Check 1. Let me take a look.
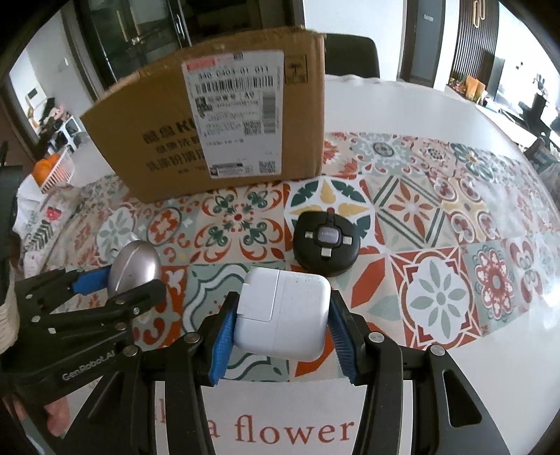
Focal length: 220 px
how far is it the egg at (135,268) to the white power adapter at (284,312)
That's roughly 11.4 cm.

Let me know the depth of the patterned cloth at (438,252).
17.2 cm, roughly.

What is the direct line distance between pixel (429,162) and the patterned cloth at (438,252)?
My estimate is 14.5 cm.

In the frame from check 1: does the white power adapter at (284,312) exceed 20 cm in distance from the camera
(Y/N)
N

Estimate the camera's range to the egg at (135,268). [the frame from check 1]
Looks like 13.0 cm.

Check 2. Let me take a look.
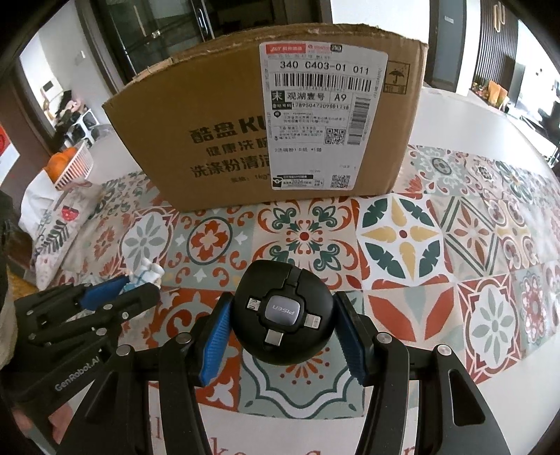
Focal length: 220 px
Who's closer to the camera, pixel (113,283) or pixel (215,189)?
Pixel (113,283).

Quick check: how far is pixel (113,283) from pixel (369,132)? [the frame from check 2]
22.9 cm

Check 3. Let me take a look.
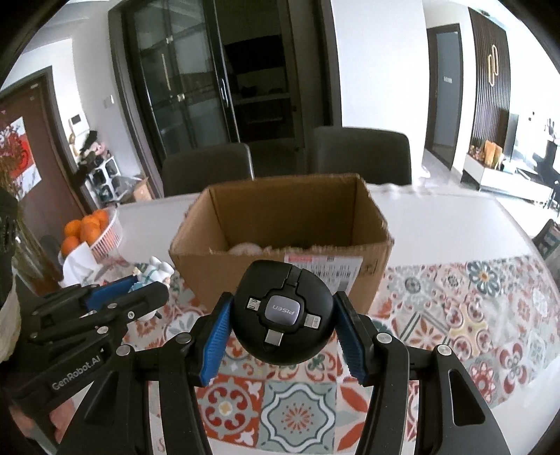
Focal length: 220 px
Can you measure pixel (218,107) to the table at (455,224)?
Around 149.5 cm, point to point.

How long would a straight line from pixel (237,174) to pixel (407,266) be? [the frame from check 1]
Estimated: 18.8 cm.

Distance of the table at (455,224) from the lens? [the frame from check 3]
It's roughly 40.4 cm from the lens.

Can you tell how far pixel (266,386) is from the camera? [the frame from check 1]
It's about 13.5 cm away.

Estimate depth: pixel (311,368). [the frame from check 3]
24.6 cm, roughly.

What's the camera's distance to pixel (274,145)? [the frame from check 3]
About 295.3 cm from the camera.

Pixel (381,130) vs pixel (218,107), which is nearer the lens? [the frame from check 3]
That would be pixel (381,130).

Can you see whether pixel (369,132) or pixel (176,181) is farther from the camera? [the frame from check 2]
Pixel (176,181) sits farther back.

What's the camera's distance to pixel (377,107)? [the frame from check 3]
Roughly 105.4 cm from the viewpoint.

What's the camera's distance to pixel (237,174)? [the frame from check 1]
Close to 21.3 cm.

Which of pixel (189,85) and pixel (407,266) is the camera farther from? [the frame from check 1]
It would be pixel (407,266).

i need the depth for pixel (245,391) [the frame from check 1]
It's about 13.4 cm away.

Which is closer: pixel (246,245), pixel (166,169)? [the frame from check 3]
Pixel (246,245), it seems.

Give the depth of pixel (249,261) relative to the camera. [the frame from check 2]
Somewhere near 18.5 cm.

